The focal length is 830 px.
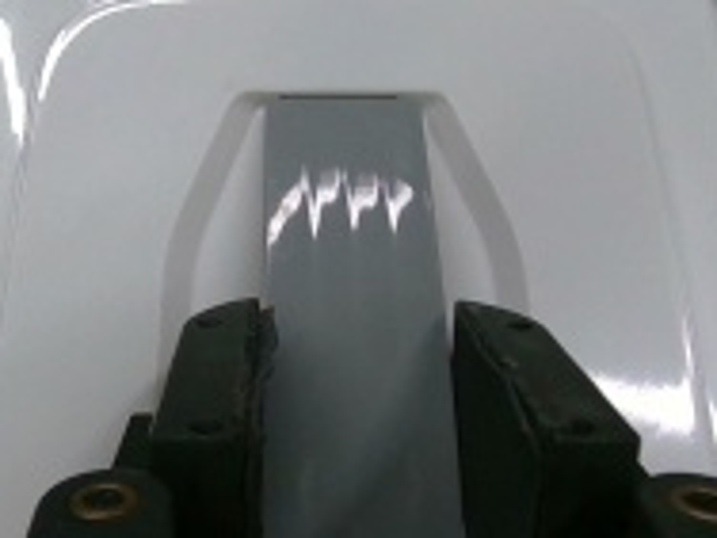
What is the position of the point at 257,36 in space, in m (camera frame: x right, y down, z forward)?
(-0.017, -0.038, 0.137)

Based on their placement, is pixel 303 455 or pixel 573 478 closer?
pixel 573 478

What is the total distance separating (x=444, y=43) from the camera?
13.9 cm

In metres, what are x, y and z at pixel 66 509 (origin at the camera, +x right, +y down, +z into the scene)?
(-0.024, 0.019, 0.064)

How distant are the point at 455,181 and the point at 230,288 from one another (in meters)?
0.04

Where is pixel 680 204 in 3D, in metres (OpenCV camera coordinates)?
(0.047, -0.009, 0.127)

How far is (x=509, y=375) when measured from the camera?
8.4cm

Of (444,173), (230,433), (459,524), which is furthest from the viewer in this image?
(444,173)

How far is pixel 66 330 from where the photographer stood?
0.11 metres

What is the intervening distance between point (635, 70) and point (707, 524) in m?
0.09

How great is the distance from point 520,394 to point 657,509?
0.02m

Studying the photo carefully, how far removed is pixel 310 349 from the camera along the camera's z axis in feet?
0.33

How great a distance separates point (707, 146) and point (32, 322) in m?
0.10

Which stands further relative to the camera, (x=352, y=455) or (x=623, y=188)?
(x=623, y=188)

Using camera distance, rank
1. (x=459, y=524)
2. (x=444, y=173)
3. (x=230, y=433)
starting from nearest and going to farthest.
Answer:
(x=230, y=433), (x=459, y=524), (x=444, y=173)

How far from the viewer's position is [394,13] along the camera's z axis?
14.2cm

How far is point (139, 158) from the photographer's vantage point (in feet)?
0.40

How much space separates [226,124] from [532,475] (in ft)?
0.24

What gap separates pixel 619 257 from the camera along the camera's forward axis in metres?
0.12

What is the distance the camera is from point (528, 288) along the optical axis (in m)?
0.12

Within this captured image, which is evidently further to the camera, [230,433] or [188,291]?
[188,291]

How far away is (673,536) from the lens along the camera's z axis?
2.55 inches
